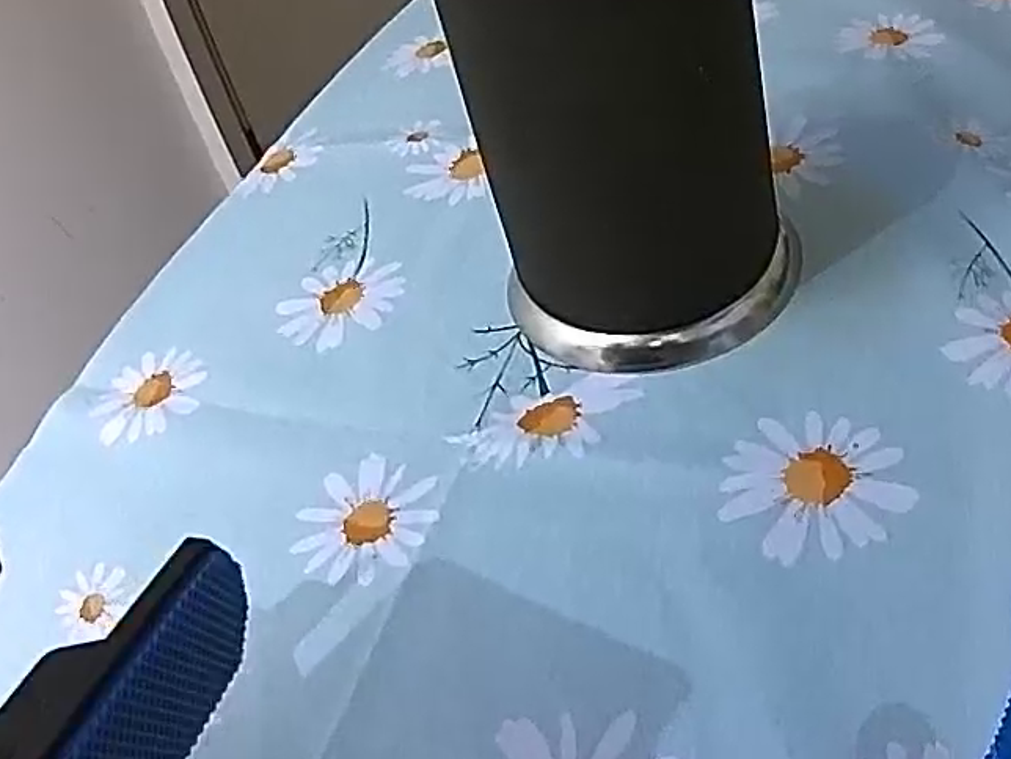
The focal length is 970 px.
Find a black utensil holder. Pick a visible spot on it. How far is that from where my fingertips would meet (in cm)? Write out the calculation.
Where the fingertips would meet: pixel (633, 551), depth ≈ 12.9 cm
Black utensil holder: pixel (605, 52), depth ≈ 28.6 cm
Ahead = object depth - fingertip depth = 28.6 - 12.9 = 15.7 cm
Right of the fingertips ≈ -0.7 cm
Down from the fingertips ≈ -10.7 cm
Total distance = sqrt(ahead^2 + right^2 + down^2) = sqrt(15.7^2 + (-0.7)^2 + (-10.7)^2) = 19.0 cm
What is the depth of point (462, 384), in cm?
37.1
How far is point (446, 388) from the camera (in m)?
0.371
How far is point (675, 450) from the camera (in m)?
0.326
